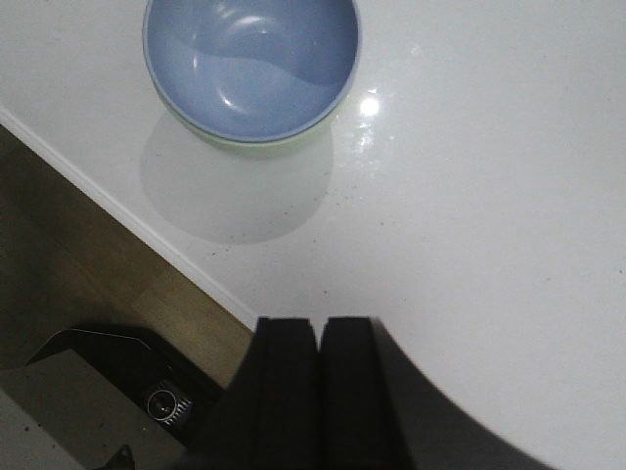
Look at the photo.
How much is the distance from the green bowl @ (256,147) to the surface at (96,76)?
Somewhere around 16.6 cm.
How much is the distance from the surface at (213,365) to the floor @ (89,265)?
Somewhere around 37.3 cm.
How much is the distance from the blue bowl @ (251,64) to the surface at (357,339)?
Somewhere around 29.6 cm.
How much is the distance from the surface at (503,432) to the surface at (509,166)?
Somewhere around 18.4 cm.
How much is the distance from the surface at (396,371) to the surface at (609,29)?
Somewhere around 43.7 cm.
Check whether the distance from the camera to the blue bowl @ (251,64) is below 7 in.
Nope.
